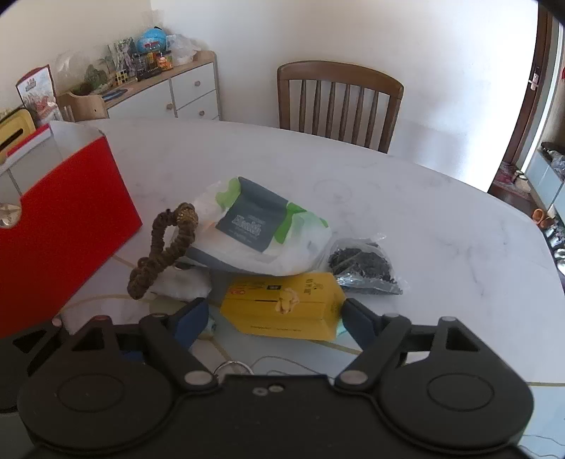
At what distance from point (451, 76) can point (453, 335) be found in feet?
3.39

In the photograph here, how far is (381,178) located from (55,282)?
0.38 m

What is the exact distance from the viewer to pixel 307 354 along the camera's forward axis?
6.73 inches

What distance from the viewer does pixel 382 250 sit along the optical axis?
214 millimetres

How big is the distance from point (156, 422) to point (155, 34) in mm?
1298

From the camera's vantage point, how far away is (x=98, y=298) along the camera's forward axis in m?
0.20

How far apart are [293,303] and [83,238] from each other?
0.19 meters

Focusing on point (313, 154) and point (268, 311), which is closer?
point (268, 311)

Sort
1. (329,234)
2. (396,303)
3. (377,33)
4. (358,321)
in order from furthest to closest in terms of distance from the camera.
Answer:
(377,33)
(396,303)
(329,234)
(358,321)

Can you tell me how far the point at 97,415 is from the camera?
0.118 feet

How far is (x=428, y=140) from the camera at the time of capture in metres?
0.88

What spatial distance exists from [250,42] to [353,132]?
0.56m

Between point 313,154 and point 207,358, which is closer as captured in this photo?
point 207,358

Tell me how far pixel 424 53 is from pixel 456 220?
0.81m

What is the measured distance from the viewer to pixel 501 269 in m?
0.21

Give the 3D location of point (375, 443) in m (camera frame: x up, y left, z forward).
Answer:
(-0.038, -0.019, 0.036)

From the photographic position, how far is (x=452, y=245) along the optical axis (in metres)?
0.23

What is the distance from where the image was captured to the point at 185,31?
0.85m

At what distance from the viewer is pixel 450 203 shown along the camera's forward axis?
0.28 meters

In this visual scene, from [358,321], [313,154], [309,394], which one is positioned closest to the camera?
[309,394]

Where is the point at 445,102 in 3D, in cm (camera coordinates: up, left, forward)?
(52.4, -63.8, 74.2)

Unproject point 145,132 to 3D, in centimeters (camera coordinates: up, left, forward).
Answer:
(20.7, 25.1, 43.0)

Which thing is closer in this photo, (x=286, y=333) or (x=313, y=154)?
(x=286, y=333)
